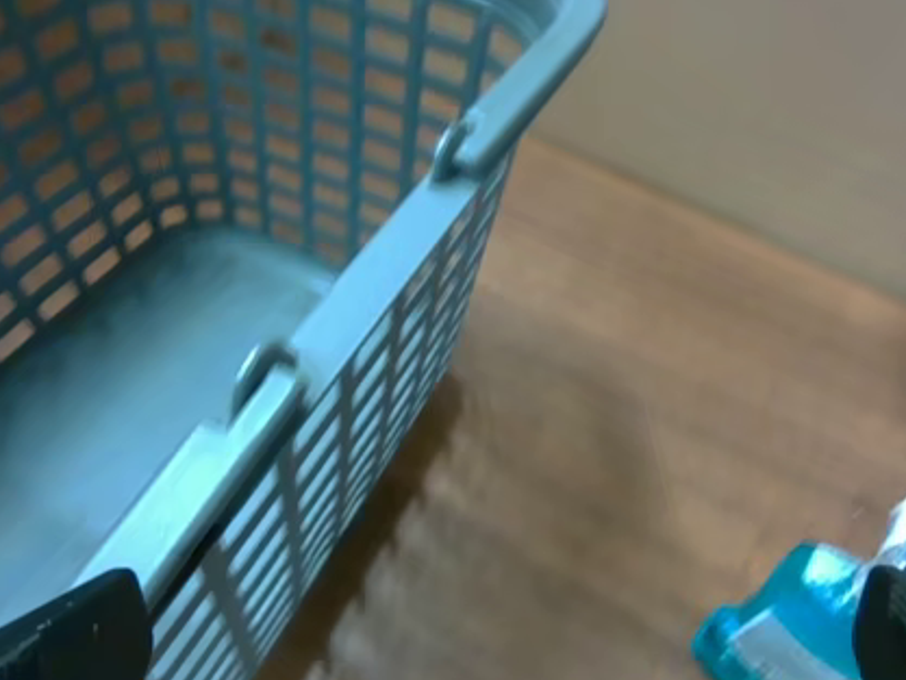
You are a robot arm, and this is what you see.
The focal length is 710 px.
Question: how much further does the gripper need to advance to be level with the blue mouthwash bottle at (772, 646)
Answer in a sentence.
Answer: The along-axis distance from the fingertips to the blue mouthwash bottle at (772, 646) works out to 7.1 in.

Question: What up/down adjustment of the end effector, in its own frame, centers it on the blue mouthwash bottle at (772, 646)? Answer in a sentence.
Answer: The gripper's vertical error to the blue mouthwash bottle at (772, 646), expressed in its own frame, is 8.3 in down.

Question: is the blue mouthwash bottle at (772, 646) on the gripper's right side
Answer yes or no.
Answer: yes

